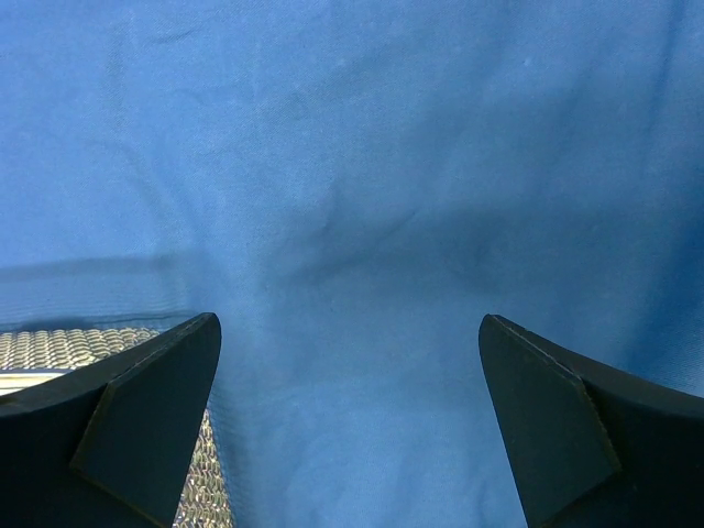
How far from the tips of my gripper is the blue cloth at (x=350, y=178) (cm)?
Around 6.8 cm, I'd say.
